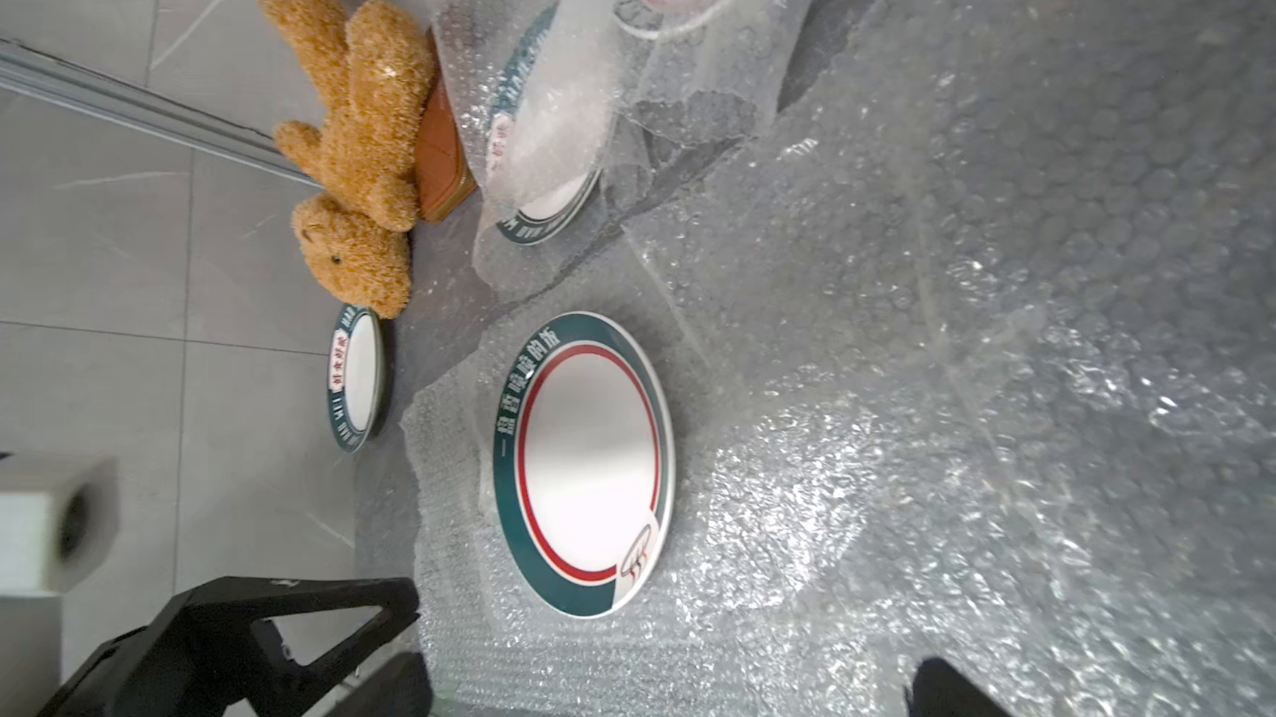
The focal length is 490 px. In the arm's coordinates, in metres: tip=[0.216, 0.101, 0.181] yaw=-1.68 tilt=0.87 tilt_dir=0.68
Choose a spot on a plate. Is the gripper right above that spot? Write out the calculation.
Plate: pixel (581, 456)
Spot straight below the gripper: (926, 552)
Error right in the image ≈ -0.241 m
Error up in the image ≈ 0.039 m
Image right, in the arm's axes = (cos(yaw), sin(yaw)) = (cos(-1.68), sin(-1.68)) = (-0.109, -0.994)
Image up, in the arm's axes = (-sin(yaw), cos(yaw)) = (0.994, -0.109)
Move = error right × image right + error up × image up = -0.241 × (-0.109, -0.994) + 0.039 × (0.994, -0.109) = (0.065, 0.235) m
Goal = tip + move = (0.216, 0.101) + (0.065, 0.235) = (0.281, 0.336) m
Length of the move = √(0.065² + 0.235²) = 0.244 m
Lined up (within 0.02 m)? 0.244 ≥ 0.02, so no
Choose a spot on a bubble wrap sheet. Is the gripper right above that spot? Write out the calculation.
Bubble wrap sheet: pixel (1017, 315)
Spot straight below the gripper: (926, 552)
Error right in the image ≈ 0.040 m
Error up in the image ≈ 0.095 m
Image right, in the arm's axes = (cos(yaw), sin(yaw)) = (cos(-1.68), sin(-1.68)) = (-0.109, -0.994)
Image up, in the arm's axes = (-sin(yaw), cos(yaw)) = (0.994, -0.109)
Move = error right × image right + error up × image up = 0.040 × (-0.109, -0.994) + 0.095 × (0.994, -0.109) = (0.090, -0.050) m
Goal = tip + move = (0.216, 0.101) + (0.090, -0.050) = (0.306, 0.051) m
Length of the move = √(0.090² + (-0.050)²) = 0.103 m
Lined up (within 0.02 m)? 0.103 ≥ 0.02, so no
